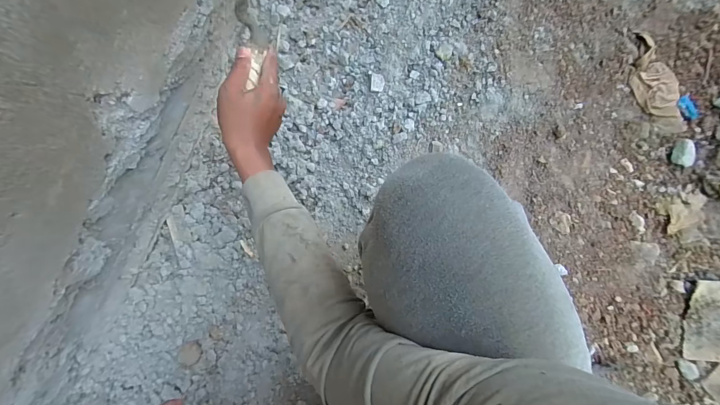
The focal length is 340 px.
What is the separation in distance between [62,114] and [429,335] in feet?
1.33

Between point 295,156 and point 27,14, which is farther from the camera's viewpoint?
point 295,156

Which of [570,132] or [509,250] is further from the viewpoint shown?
[570,132]

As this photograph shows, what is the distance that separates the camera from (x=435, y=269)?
252mm

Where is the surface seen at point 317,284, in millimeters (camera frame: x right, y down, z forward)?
(-47, 90, 371)

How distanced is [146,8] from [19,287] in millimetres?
339

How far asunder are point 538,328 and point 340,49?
21.90 inches

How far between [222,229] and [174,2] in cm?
37.4

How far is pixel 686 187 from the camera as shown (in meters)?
0.61

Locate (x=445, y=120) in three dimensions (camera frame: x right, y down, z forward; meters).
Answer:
(0.158, -0.152, 0.624)

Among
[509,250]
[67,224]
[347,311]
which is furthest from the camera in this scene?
[67,224]

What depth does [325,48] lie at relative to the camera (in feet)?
2.07

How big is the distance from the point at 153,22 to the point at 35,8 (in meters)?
0.14

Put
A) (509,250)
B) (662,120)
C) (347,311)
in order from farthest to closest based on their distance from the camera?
1. (662,120)
2. (347,311)
3. (509,250)

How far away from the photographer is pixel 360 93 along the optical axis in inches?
24.33

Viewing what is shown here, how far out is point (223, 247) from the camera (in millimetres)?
624

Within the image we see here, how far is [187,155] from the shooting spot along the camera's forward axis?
61.7cm

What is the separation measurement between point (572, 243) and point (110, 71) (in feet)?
2.45

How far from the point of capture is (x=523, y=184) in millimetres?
635

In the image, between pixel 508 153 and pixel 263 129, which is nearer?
pixel 263 129

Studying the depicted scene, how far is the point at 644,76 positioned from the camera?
0.62 metres

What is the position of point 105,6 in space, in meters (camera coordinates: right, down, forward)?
(-0.243, -0.187, 0.325)

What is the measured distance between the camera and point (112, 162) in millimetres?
434
